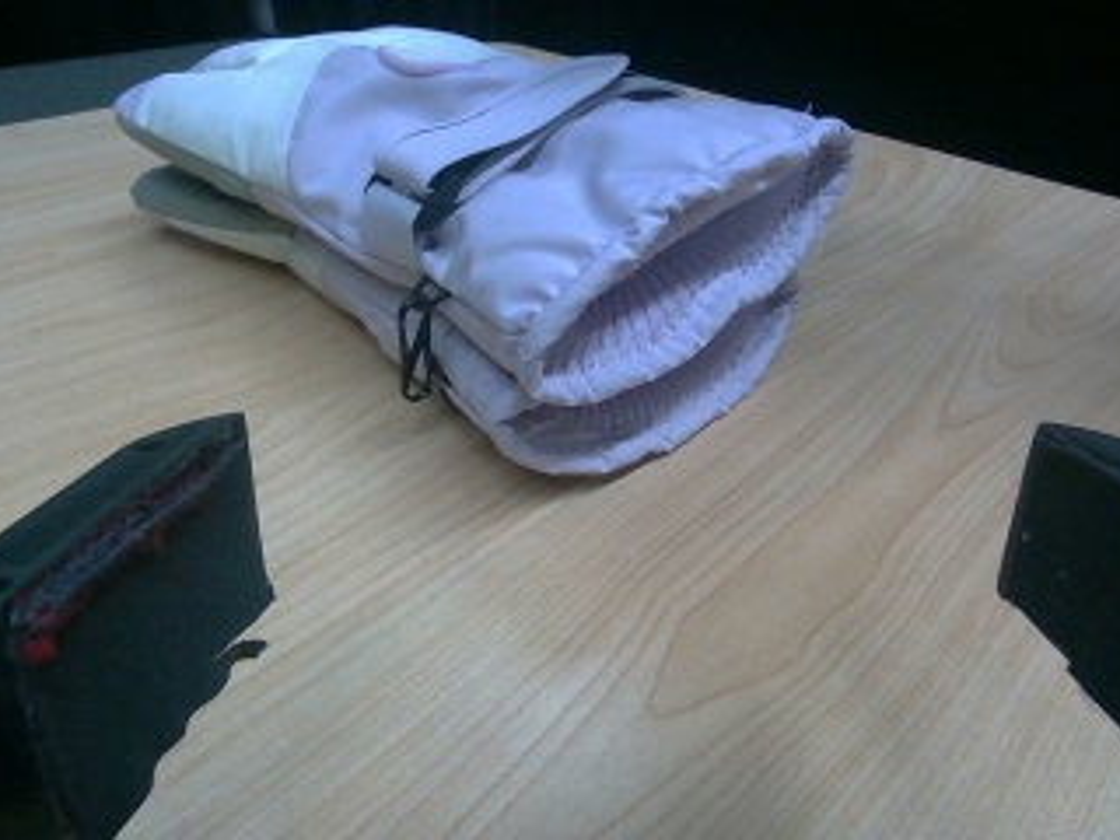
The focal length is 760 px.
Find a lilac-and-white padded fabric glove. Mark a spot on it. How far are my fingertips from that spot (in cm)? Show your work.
Where the fingertips would meet: at (625, 470), depth ≈ 11.4 cm
Lilac-and-white padded fabric glove: at (551, 218), depth ≈ 16.0 cm
Ahead = object depth - fingertip depth = 16.0 - 11.4 = 4.6 cm
Right of the fingertips ≈ -1.2 cm
Down from the fingertips ≈ -5.0 cm
Total distance = √(ahead² + right² + down²) = √(4.6² + (-1.2)² + (-5.0)²) = 6.9 cm
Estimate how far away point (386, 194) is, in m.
0.181
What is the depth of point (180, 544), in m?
0.069
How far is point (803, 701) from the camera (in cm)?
14.6
